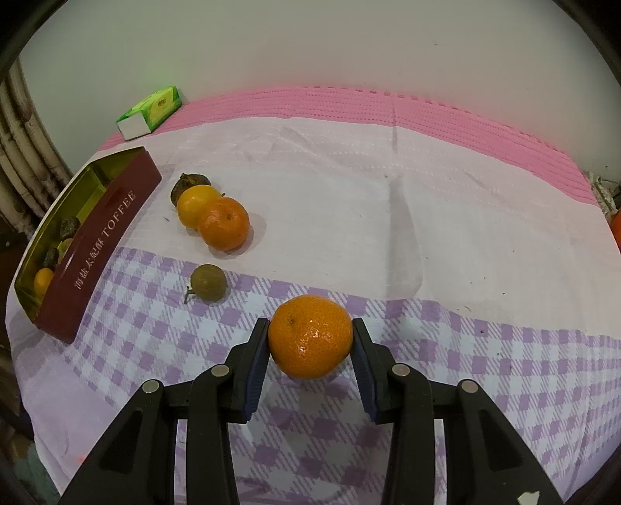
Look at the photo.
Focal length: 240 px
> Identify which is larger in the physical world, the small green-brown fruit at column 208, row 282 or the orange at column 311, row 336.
The orange.
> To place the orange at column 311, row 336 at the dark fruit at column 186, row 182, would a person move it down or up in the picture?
Up.
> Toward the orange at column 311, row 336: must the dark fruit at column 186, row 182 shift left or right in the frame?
Right.
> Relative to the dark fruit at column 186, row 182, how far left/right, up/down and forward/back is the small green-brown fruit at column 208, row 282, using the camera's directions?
Right: 2.0 inches, then down: 3.4 inches, then back: 2.0 inches.
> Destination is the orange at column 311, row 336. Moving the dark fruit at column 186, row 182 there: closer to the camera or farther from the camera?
Closer.
